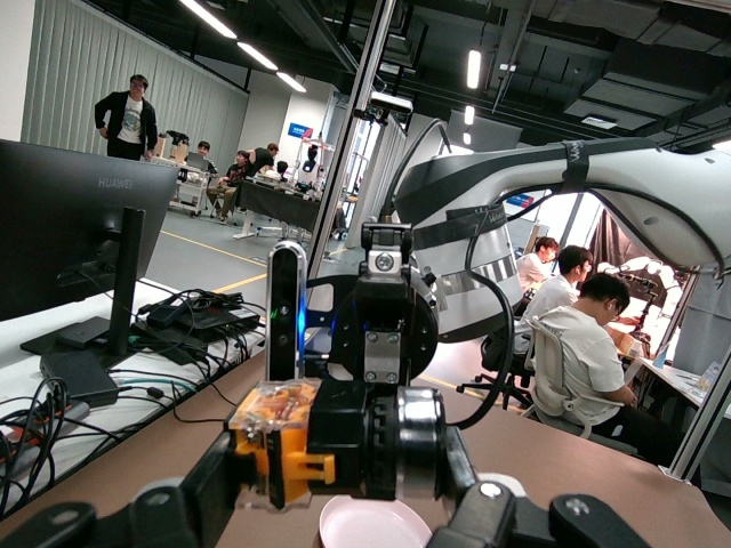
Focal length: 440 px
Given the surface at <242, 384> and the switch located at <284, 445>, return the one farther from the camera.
The surface at <242, 384>.

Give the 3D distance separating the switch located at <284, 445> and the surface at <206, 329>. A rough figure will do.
109 centimeters.

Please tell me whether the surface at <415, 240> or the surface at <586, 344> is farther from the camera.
The surface at <586, 344>.

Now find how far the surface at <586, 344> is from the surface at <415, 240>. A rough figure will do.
200 centimeters.

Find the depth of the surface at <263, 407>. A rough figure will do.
14 centimeters.

